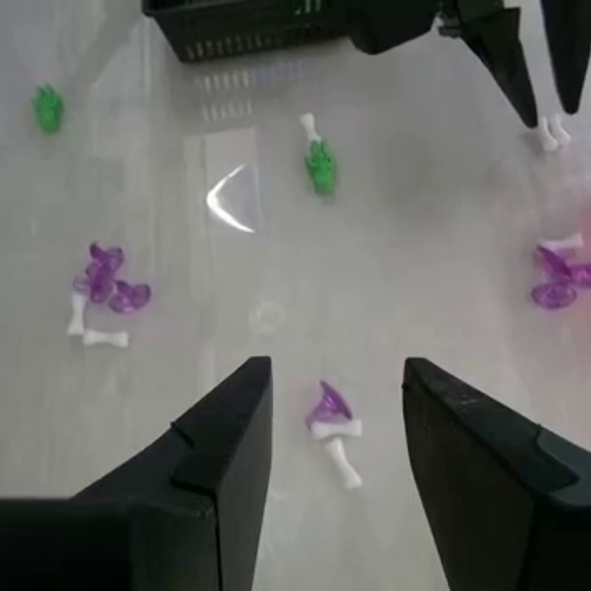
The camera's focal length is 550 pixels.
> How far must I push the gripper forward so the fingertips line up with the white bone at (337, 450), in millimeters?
The white bone at (337, 450): 125 millimeters.
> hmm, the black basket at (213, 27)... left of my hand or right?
Hmm, left.
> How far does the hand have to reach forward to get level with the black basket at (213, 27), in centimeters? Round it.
About 30 centimeters, forward only.
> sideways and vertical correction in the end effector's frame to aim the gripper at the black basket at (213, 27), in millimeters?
It's 68 millimeters left and 96 millimeters up in the gripper's frame.
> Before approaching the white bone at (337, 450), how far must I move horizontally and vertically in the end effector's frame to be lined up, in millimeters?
The alignment correction needed for the white bone at (337, 450) in gripper coordinates is 8 millimeters right and 107 millimeters down.
